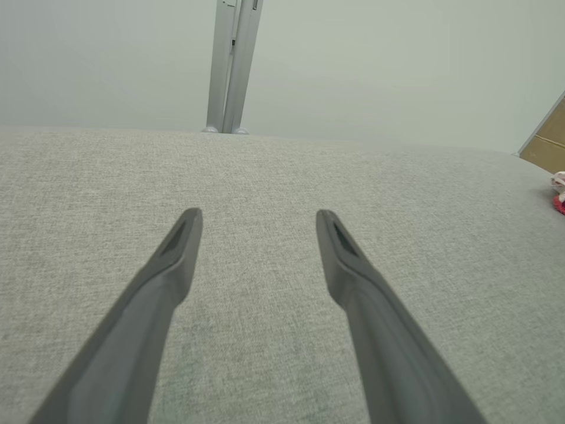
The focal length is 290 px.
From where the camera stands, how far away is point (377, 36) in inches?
23.56

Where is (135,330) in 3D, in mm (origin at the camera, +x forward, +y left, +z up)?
(62, 33, -27)

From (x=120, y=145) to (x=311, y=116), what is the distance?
1.657 ft

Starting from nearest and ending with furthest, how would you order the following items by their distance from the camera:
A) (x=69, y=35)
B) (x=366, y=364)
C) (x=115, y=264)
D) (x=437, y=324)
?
(x=366, y=364)
(x=115, y=264)
(x=437, y=324)
(x=69, y=35)

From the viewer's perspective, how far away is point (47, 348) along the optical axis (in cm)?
10.8

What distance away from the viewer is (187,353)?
0.123 metres

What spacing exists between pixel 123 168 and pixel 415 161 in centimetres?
33.4

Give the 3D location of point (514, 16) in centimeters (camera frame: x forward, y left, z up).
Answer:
(67.4, -53.2, 45.0)

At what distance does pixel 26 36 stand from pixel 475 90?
3.253 feet

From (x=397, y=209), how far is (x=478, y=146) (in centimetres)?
87.3

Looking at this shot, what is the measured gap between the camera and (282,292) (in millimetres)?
161

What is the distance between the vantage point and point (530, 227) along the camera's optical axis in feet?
0.995

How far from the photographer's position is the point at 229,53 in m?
0.524

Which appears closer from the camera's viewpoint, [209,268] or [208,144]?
[209,268]

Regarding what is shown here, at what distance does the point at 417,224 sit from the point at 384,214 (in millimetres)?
27

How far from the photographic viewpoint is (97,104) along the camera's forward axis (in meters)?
0.495

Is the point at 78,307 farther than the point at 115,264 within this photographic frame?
No

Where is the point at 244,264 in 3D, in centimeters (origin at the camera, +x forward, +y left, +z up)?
(16.8, 2.2, -3.1)

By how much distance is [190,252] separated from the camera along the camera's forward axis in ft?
0.282

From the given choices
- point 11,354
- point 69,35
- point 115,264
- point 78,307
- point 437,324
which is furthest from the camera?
point 69,35

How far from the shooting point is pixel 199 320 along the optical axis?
0.136 m

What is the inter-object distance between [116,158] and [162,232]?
0.100 m

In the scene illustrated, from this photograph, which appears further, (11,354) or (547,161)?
(547,161)
